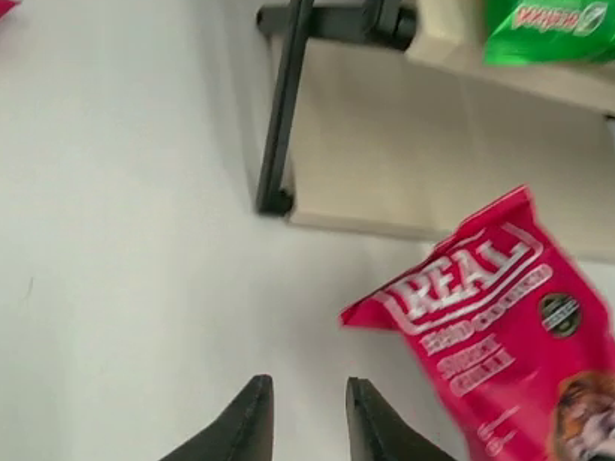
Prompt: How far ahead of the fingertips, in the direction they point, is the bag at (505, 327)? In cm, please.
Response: 16.3 centimetres

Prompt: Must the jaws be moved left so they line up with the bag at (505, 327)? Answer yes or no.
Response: no

